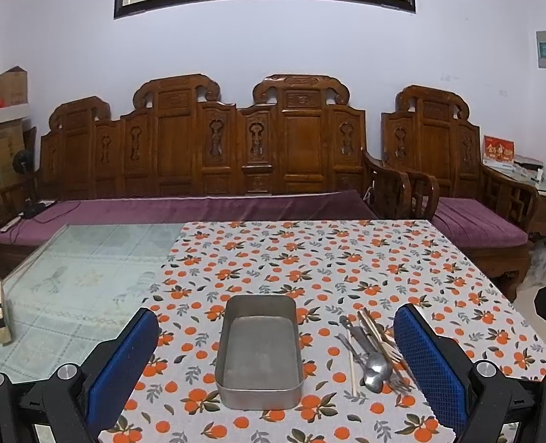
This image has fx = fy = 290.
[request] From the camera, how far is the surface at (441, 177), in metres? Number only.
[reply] 1.5
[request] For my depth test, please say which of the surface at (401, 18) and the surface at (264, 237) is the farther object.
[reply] surface at (401, 18)
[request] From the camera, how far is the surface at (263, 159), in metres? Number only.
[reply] 1.5
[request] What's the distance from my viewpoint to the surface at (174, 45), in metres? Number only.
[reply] 1.4
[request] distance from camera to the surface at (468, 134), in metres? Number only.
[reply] 1.5
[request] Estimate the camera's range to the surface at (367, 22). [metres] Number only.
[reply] 1.3
